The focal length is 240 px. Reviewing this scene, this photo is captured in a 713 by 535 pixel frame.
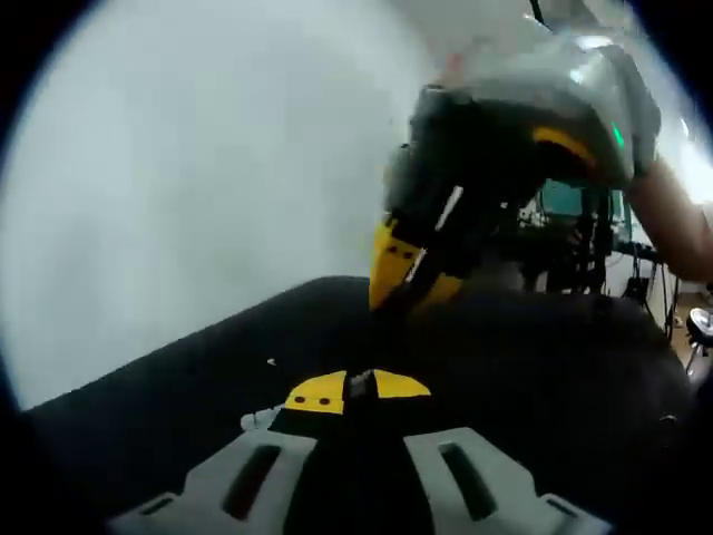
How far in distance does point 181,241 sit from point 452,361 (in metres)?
0.405

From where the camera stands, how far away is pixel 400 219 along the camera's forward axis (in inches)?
4.76

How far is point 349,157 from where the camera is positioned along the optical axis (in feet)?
2.000

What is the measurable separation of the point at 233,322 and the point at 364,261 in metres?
0.444

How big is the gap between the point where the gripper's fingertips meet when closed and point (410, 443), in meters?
0.073

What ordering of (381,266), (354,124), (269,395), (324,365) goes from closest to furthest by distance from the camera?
(381,266) → (269,395) → (324,365) → (354,124)

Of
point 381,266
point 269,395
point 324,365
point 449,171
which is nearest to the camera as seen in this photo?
point 449,171

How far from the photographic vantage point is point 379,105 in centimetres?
71.7

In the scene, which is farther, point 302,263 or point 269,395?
point 302,263

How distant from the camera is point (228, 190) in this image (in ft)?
1.150

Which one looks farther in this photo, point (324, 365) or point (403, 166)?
point (324, 365)

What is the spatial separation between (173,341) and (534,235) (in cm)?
128.3

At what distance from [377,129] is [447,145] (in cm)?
76.4

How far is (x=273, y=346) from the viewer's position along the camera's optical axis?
0.898 feet

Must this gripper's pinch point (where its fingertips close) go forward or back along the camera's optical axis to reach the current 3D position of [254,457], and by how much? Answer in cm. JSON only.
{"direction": "back", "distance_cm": 8.0}

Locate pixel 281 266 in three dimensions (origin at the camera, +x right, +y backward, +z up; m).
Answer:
(-0.164, -0.463, 0.003)

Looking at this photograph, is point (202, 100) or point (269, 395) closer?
point (269, 395)

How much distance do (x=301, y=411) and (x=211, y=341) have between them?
0.299 metres

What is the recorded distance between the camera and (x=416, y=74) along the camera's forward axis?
1000 mm

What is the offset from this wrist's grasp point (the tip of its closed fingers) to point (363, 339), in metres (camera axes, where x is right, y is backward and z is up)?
(0.005, -0.154, -0.036)

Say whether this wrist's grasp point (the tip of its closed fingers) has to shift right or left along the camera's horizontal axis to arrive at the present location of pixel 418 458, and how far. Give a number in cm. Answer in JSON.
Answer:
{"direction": "right", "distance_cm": 1.8}

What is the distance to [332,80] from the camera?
0.518 meters

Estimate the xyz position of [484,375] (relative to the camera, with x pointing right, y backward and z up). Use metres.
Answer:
(0.114, -0.182, -0.099)

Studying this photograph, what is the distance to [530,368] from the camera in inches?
6.67

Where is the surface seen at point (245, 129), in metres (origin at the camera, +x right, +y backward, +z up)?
(-0.221, -0.354, 0.264)

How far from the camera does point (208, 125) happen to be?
0.952 ft

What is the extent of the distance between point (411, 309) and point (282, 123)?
47.4cm
